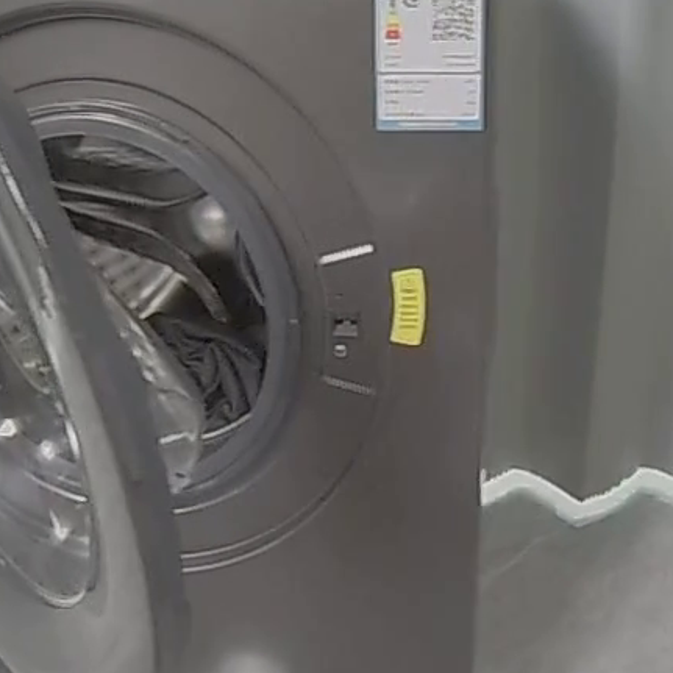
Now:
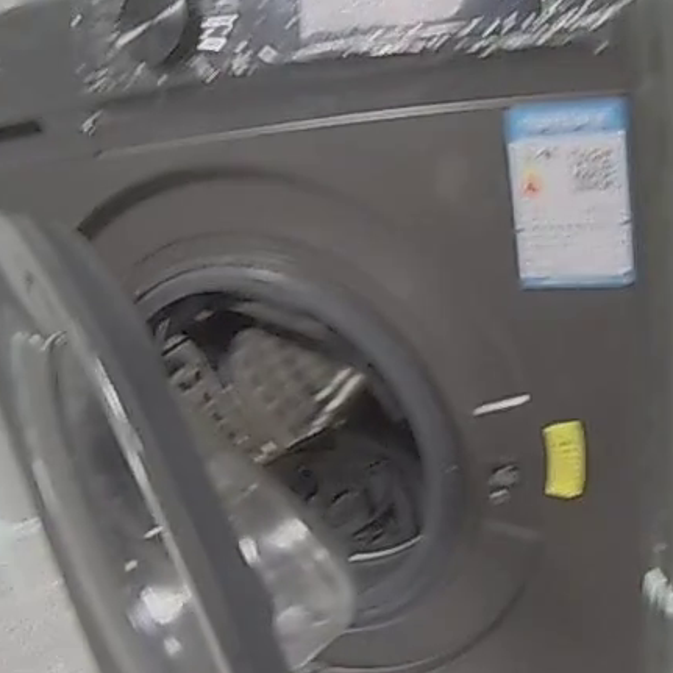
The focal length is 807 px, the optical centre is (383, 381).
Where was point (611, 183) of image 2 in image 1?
[468, 33]
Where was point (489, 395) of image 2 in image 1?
[335, 244]
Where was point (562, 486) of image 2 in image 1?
[405, 334]
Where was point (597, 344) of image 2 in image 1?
[445, 192]
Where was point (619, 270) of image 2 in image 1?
[470, 118]
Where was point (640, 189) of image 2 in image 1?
[491, 42]
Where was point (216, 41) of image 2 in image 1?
out of view
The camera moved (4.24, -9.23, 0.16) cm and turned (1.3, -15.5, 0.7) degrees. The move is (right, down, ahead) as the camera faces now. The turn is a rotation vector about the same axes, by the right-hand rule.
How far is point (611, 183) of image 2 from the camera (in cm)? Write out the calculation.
In image 1: (468, 33)
Lens distortion: too large to triangulate
Estimated depth ~ 44.9 cm
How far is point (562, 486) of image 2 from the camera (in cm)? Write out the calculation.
In image 1: (405, 334)
Lens distortion: small
Without the rotation = (405, 334) rotated by (-1.3, 15.5, -0.7) degrees = (630, 349)
Shift in y = 349 - 486 = -137 px
Pixels from centre = 349 - 381 = -32 px
Depth = (focal length * move down - pixels from centre * move ahead) / shift = (807 * (-9.23) - (-32) * 0.16) / (-137) = (-7448.61 - (-5.12)) / (-137) = -7443.49 / (-137) = 54.3 cm
